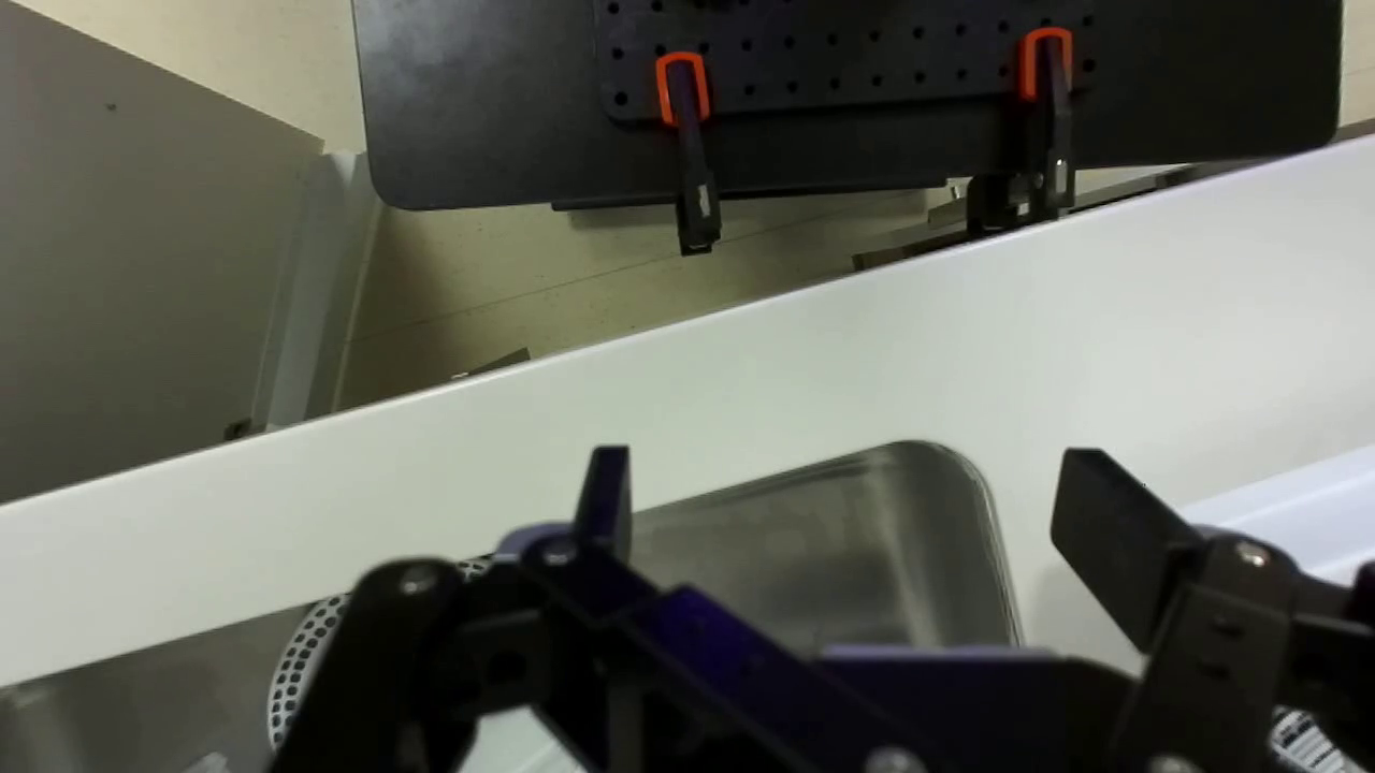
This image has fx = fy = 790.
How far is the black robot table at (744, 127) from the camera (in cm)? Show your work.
True span ≈ 61.1 cm
Edges: (365, 127), (1335, 127)
Span in the image = 1335 − 365 = 970 px
Distance from the camera = focal length × true span ÷ span in the image = 790 × 61.1 ÷ 970 = 49.8 cm
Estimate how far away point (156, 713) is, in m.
0.585
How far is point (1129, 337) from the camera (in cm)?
46.7
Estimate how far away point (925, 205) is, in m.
1.302
